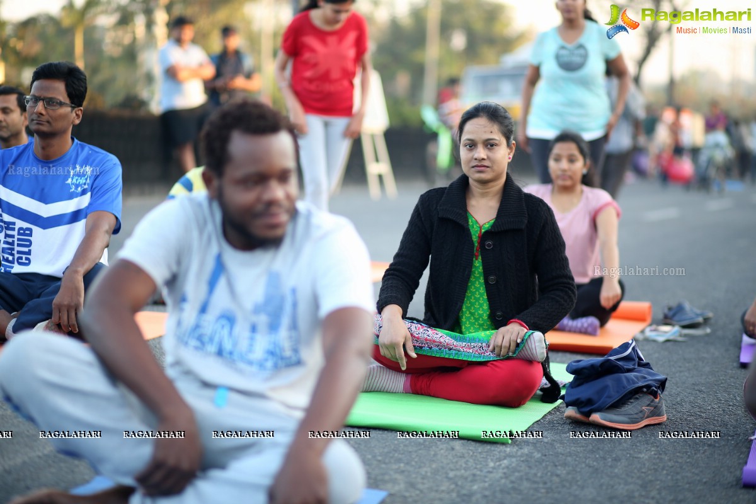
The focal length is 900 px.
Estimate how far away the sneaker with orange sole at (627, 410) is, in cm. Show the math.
Endpoints: (590, 422), (664, 403)
Actual span ≈ 31.7 cm
Span in the image = √((664 - 590)² + (422 - 403)²) = 76 px
Distance from the camera = focal length × actual span / span in the image = 900 × 31.7 / 76 = 375.4 cm
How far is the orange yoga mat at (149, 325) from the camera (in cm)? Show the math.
Endpoints: (135, 318), (167, 318)
Actual span ≈ 19.6 cm
Span in the image = 167 - 135 = 32 px
Distance from the camera = focal length × actual span / span in the image = 900 × 19.6 / 32 = 551.2 cm
